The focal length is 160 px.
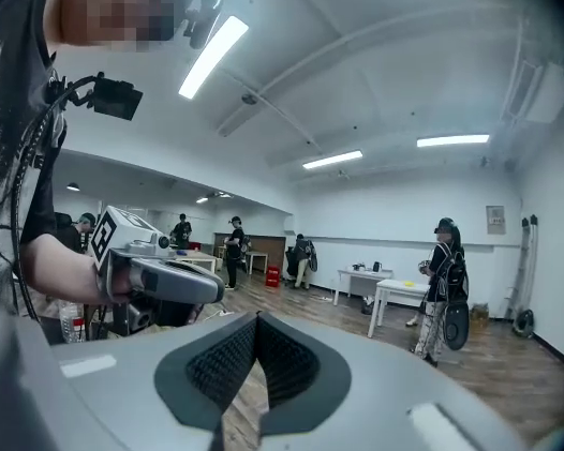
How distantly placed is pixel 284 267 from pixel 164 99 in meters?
4.729

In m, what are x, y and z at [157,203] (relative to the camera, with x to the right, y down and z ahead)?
(-3.677, -0.708, 3.962)

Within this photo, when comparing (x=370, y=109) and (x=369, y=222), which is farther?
(x=369, y=222)

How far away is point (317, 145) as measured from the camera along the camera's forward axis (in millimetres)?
3104

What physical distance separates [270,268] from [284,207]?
163.0cm

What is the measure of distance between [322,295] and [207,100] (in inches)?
180.21

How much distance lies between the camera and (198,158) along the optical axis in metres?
2.435

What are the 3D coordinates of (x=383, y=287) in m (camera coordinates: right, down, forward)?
(1.325, 0.783, 1.881)

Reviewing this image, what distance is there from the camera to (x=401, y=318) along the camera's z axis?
2491mm

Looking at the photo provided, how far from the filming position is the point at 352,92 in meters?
2.007

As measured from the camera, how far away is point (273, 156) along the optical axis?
3.718 m

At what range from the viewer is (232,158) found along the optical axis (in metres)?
3.007

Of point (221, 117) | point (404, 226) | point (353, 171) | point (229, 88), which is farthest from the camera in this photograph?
point (353, 171)

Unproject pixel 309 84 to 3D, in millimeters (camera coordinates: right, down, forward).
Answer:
(455, -2051, 1950)

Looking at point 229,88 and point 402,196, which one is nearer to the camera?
point 229,88

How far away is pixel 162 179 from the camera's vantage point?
13.352ft

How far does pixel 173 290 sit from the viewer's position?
0.436 ft

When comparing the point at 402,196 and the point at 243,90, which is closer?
the point at 243,90

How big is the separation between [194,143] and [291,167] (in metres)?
2.422

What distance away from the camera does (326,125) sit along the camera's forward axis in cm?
275.5

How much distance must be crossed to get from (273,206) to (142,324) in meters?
3.858

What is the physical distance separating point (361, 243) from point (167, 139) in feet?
14.781

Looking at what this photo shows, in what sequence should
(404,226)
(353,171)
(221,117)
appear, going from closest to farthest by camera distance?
(221,117) < (404,226) < (353,171)
